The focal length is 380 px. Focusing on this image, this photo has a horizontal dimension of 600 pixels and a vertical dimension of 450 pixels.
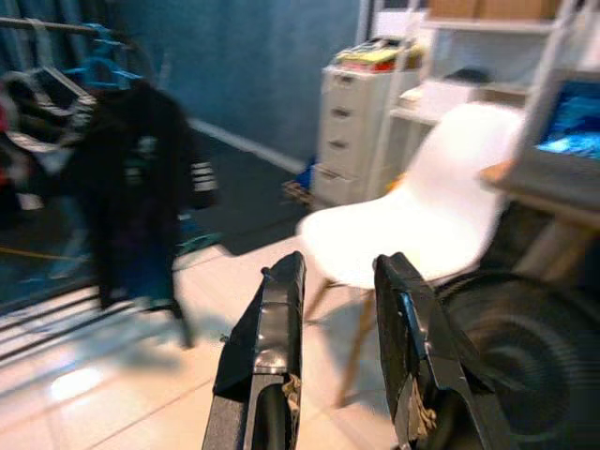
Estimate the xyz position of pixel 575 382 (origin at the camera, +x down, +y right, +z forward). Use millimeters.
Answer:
(226, 387, 529)

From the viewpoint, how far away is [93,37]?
0.847 m

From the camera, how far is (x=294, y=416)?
66mm

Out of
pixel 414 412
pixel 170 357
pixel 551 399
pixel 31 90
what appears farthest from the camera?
pixel 170 357

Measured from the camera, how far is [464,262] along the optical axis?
2.843 ft

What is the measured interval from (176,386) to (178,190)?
528mm

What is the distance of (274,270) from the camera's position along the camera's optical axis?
0.092 meters

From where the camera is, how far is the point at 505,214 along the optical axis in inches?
32.27

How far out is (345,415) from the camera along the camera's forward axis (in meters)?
0.960

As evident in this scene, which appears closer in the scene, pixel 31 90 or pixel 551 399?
pixel 551 399

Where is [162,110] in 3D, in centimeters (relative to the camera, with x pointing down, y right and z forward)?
(-25.0, -30.8, 85.0)

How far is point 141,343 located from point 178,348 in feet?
0.399

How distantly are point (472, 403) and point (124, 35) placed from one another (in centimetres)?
97.9

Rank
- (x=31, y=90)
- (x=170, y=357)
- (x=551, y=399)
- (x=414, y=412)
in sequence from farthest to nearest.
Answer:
(x=170, y=357) > (x=31, y=90) > (x=551, y=399) > (x=414, y=412)

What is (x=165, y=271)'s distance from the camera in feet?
3.416

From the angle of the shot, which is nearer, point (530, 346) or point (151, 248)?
point (530, 346)

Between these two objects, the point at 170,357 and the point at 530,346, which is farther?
the point at 170,357

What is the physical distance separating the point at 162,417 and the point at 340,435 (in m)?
0.441

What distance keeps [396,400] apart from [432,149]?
3.564 feet

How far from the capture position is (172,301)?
1.096 meters

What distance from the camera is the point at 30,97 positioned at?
80.2 centimetres

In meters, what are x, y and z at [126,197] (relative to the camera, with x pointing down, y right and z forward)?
(-0.058, -0.420, 0.913)

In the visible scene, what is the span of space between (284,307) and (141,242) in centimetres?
100.2
